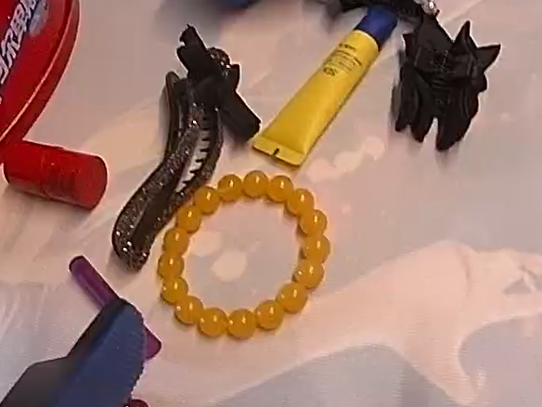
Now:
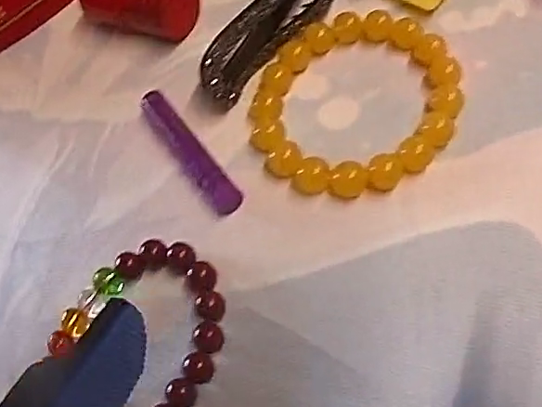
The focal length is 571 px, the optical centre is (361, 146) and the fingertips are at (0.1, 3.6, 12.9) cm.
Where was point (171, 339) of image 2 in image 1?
out of view
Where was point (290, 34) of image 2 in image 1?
[183, 199]
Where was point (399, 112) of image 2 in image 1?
[278, 260]
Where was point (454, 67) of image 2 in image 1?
[319, 217]
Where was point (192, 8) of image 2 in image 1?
[100, 181]
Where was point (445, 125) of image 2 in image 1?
[314, 270]
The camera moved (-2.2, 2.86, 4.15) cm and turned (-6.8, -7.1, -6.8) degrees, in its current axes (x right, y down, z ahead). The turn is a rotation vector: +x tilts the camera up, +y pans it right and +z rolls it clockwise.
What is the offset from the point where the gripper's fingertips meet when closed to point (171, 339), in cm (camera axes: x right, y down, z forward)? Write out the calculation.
Match in image 1: out of view, so can't triangulate
Estimated depth ≈ 17.0 cm
Right of the camera ≈ -6.2 cm
Down from the camera ≈ 6.3 cm
From the fingertips = (right, down, depth) - fingertips = (-6.2, 6.3, 17.0) - (0.1, 3.6, 12.9) = (-6.3, 2.7, 4.1) cm
Between the fingers? no
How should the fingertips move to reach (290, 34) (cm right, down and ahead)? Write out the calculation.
Match in image 1: (183, 199)
Lens distortion: small
With the camera's turn undone = (183, 199) rotated by (6.8, 7.1, 6.8) degrees = (257, 114)
Disparity in y = 114 - 34 = 80 px
Pixels from centre = 114 - 146 = -32 px
Depth = (focal length × move down - pixels from centre × move ahead) / disparity = (571 × 2.86 - (-32) × 4.15) / 80 = (1633.06 - (-132.8)) / 80 = 1765.86 / 80 = 22.1 cm
Right of the camera = (x - centre x) × depth / focal length = (290 - 361) × 22.1 / 571 = -2.7 cm
Down from the camera = (y - centre y) × depth / focal length = (34 - 146) × 22.1 / 571 = -4.3 cm
From the fingertips = (right, down, depth) - fingertips = (-2.7, -4.3, 22.1) - (0.1, 3.6, 12.9) = (-2.8, -7.9, 9.2) cm
Between the fingers? no
